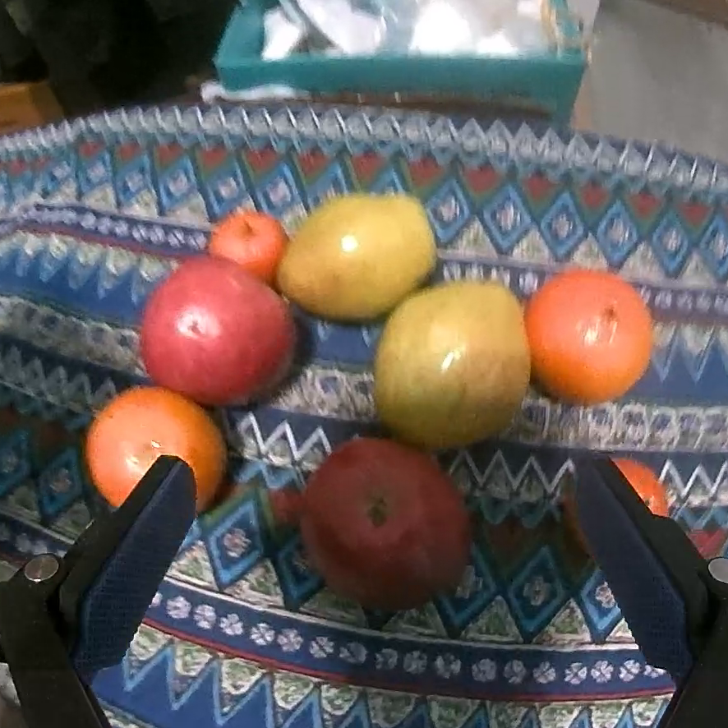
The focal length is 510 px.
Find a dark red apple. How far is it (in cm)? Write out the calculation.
Location: (218, 335)
Edge pixels: (189, 397), (247, 272)
Size in the image = √((247 − 189)² + (397 − 272)²) = 138 px
Real size ≈ 6.1 cm
Distance = focal length × real size ÷ size in the image = 510 × 6.1 ÷ 138 = 22.5 cm
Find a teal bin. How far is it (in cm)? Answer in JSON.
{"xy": [542, 83], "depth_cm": 41.5}
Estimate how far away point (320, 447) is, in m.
0.247
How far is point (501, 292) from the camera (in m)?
0.221
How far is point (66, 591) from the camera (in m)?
0.063
